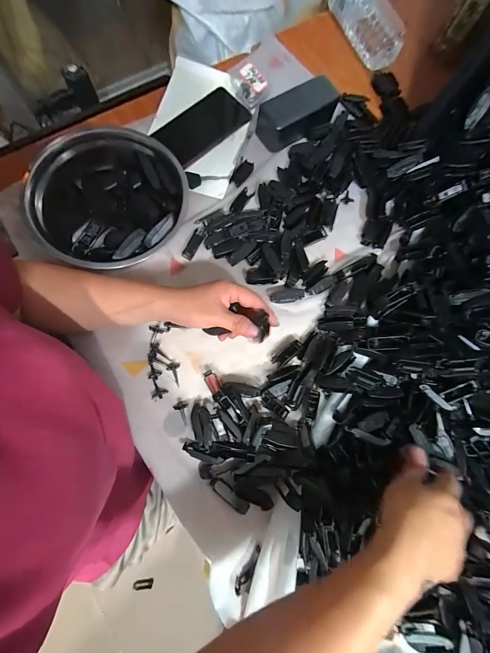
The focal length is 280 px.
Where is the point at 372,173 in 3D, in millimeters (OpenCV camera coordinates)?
(202, -243, 452)

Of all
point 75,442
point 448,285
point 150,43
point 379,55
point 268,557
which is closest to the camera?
point 75,442

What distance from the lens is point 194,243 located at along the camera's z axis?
0.413m

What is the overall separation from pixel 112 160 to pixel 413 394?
0.532 m

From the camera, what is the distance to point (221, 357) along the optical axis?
1.311 feet

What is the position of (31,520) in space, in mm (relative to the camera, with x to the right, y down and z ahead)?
(-144, 131, 191)

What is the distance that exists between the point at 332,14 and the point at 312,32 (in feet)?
0.148

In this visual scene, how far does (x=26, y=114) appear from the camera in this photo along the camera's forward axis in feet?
3.101

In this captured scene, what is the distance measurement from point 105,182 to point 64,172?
0.055 m

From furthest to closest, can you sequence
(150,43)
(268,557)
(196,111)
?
(150,43)
(196,111)
(268,557)

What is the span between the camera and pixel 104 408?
0.298m

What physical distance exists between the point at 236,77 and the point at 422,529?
64.1cm

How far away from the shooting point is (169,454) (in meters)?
0.363

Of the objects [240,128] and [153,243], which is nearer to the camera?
[153,243]

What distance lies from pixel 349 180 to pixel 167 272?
324mm

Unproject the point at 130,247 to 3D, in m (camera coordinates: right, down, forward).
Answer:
(-0.151, -0.104, 0.374)

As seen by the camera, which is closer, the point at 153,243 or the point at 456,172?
the point at 153,243

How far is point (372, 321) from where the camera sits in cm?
39.8

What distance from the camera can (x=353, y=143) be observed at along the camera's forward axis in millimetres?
447

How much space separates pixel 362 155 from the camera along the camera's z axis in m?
0.448

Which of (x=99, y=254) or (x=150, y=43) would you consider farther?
(x=150, y=43)

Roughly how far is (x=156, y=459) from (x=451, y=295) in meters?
0.436

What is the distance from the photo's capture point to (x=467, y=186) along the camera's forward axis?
41.1 centimetres
